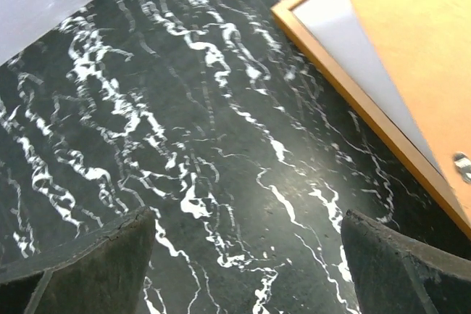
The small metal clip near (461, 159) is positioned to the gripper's right.
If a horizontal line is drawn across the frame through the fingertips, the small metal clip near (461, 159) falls above it.
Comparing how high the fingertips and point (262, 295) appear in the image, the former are higher.
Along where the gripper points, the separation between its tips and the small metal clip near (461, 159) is 6 cm.
